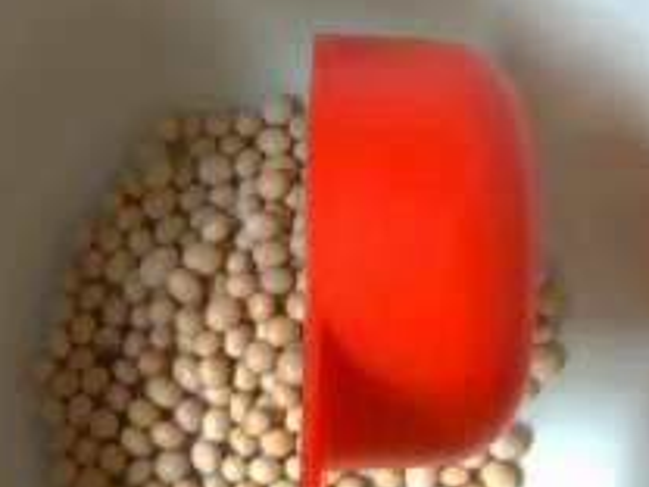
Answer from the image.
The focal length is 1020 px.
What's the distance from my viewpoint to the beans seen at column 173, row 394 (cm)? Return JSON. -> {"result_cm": 21.0}
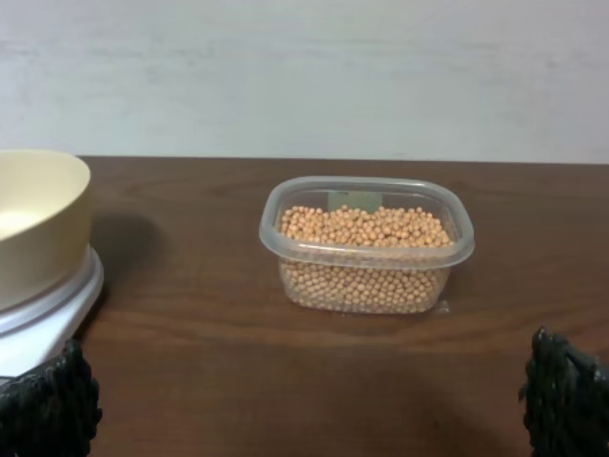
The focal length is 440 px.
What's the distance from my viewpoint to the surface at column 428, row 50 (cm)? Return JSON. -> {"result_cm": 55.5}
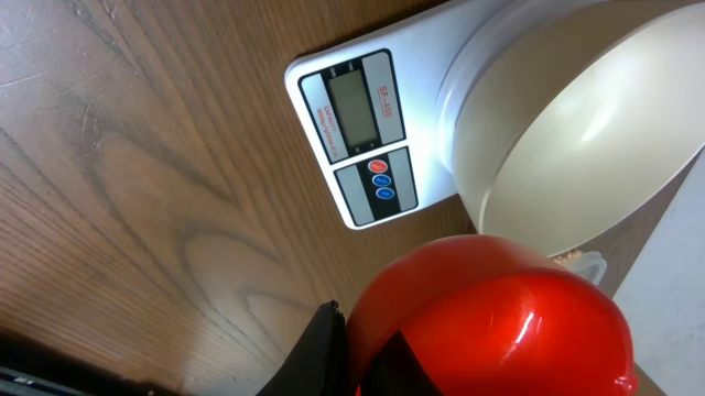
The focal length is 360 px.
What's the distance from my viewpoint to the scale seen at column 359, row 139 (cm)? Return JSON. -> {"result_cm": 23.9}
